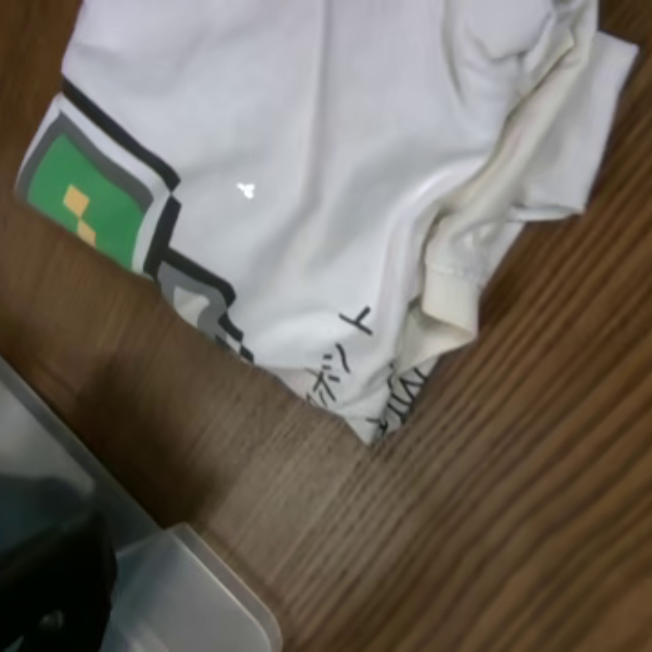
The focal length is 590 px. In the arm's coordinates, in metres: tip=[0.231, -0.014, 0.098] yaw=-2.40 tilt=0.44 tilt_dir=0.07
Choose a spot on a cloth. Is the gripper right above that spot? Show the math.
Cloth: pixel (303, 153)
Spot straight below the gripper: (526, 377)
Offset right in the picture: about -0.068 m
Offset up in the picture: about 0.073 m
Picture right, in the arm's axes = (cos(yaw), sin(yaw)) = (cos(-2.40), sin(-2.40)) = (-0.737, -0.675)
Picture up, in the arm's axes = (-sin(yaw), cos(yaw)) = (0.675, -0.737)
Move = offset right * picture right + offset up * picture up = -0.068 * (-0.737, -0.675) + 0.073 * (0.675, -0.737) = (0.099, -0.008) m
New position = tip + move = (0.231, -0.014) + (0.099, -0.008) = (0.330, -0.022) m
Distance to move = sqrt(0.099^2 + (-0.008)^2) = 0.099 m
Lined up (within 0.02 m)? 0.099 >= 0.02, so no
